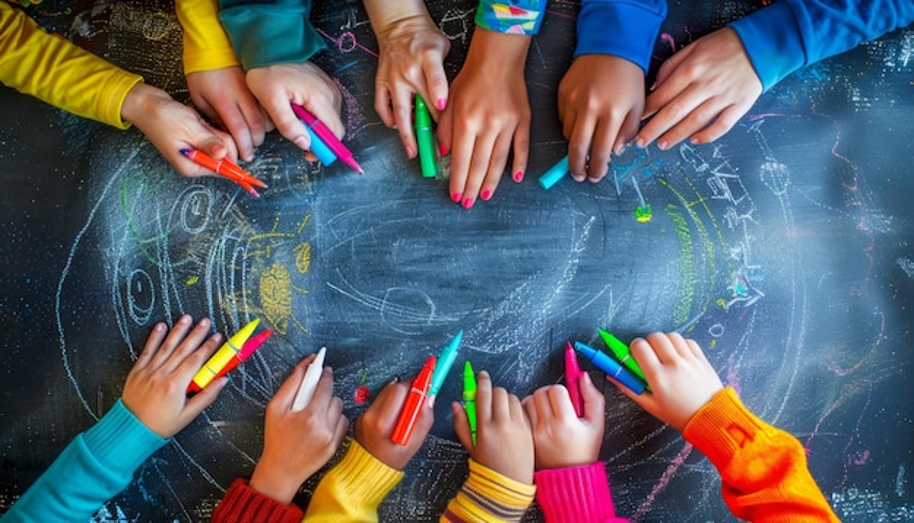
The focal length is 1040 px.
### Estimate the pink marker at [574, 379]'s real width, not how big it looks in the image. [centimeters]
1.3cm

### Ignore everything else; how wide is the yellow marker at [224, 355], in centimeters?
1.4cm

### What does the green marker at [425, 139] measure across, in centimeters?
1.6cm

